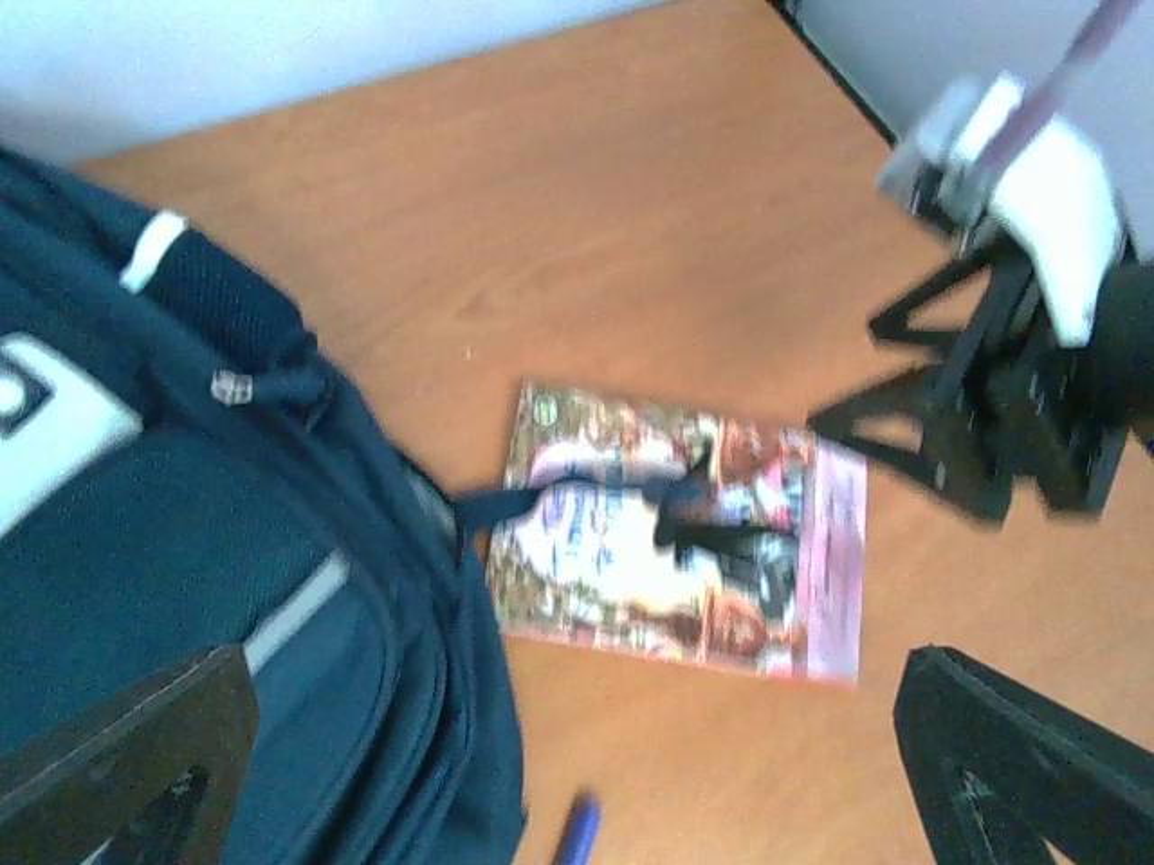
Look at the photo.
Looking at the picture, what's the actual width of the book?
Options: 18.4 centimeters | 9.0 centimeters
18.4 centimeters
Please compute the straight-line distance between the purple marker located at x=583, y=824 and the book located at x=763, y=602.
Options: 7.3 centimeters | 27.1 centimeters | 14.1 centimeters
14.1 centimeters
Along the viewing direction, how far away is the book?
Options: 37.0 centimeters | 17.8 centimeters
37.0 centimeters
